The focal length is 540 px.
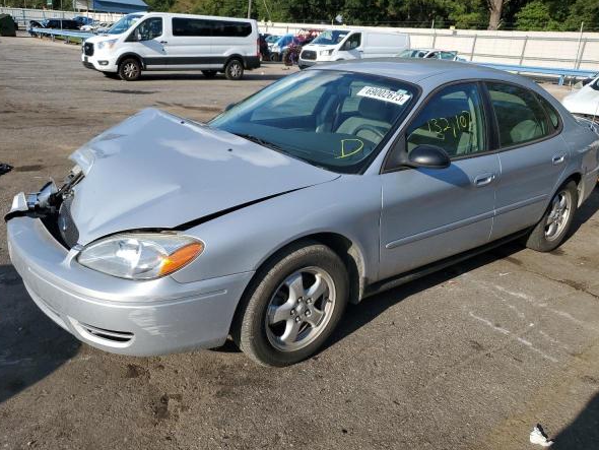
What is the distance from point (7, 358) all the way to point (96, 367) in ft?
1.62

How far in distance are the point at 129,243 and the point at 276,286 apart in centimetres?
76

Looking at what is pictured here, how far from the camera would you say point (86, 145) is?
136 inches

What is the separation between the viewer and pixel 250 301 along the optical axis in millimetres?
2673

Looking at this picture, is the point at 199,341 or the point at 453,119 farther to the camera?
the point at 453,119

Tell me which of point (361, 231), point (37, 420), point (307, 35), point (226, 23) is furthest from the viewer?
point (307, 35)

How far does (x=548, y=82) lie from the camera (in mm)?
28128

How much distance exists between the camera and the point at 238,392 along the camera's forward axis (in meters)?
2.77

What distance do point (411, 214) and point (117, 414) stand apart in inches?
77.7

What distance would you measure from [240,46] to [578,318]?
1728cm

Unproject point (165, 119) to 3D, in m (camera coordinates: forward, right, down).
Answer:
(3.78, -0.94, -0.75)

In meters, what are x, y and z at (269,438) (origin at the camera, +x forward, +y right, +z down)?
(2.48, -0.14, 0.99)

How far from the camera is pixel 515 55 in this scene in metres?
33.7

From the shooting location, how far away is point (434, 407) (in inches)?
109

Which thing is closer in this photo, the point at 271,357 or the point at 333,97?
the point at 271,357

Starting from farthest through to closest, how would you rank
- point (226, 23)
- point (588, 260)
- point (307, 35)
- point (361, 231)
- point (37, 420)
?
point (307, 35) > point (226, 23) > point (588, 260) > point (361, 231) > point (37, 420)

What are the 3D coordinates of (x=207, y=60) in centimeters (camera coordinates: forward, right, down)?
(1829, -314, -563)

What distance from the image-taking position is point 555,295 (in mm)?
4091

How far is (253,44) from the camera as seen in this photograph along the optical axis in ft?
63.6

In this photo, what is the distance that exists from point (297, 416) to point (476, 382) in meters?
1.06

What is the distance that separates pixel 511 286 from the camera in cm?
416

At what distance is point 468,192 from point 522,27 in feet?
178
